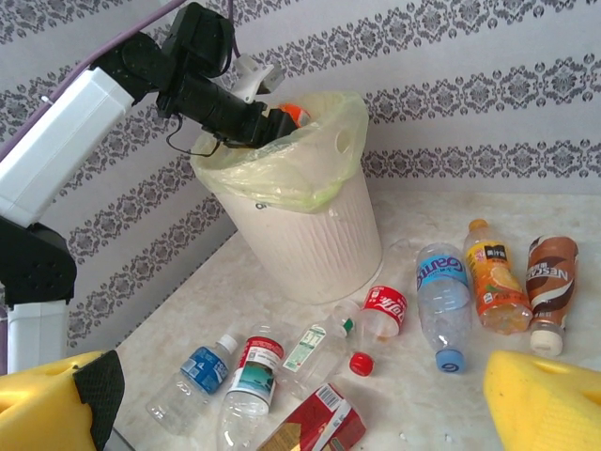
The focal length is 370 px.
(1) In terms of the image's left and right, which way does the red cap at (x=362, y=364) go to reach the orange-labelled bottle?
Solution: Right.
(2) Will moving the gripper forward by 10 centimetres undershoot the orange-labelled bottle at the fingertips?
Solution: Yes.
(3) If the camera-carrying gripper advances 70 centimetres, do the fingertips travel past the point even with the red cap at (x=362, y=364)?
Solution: Yes.
